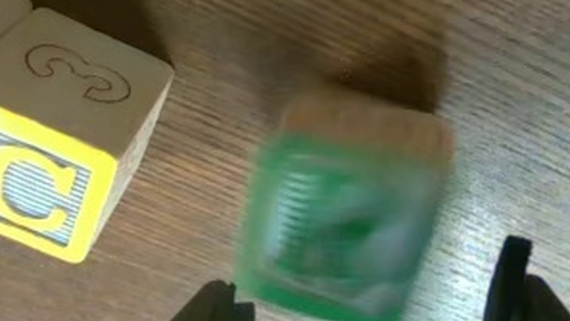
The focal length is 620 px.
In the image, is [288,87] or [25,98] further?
[288,87]

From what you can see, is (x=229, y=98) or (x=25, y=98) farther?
(x=229, y=98)

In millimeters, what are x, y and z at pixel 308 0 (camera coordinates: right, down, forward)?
(4, -29, 112)

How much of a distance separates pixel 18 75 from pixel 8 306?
0.103m

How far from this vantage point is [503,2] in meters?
0.106

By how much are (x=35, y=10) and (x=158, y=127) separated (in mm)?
34

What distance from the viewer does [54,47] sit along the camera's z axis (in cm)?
11.5

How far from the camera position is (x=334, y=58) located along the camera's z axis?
0.119 meters

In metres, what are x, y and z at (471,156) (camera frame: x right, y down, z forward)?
(0.039, -0.001, 0.128)

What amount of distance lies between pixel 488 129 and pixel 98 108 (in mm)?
74

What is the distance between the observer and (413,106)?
122mm

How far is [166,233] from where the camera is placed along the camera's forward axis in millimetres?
158

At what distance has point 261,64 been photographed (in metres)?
0.123

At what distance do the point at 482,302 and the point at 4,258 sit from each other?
5.33 inches

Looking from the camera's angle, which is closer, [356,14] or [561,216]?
[356,14]

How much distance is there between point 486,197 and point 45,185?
0.088 metres

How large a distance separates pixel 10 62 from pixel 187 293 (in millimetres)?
84

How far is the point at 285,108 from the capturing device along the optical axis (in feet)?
0.421

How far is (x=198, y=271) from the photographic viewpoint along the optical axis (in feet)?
0.542

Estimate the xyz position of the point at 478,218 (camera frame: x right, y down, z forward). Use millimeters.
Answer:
(44, 13, 138)

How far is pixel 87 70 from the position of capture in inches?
4.52
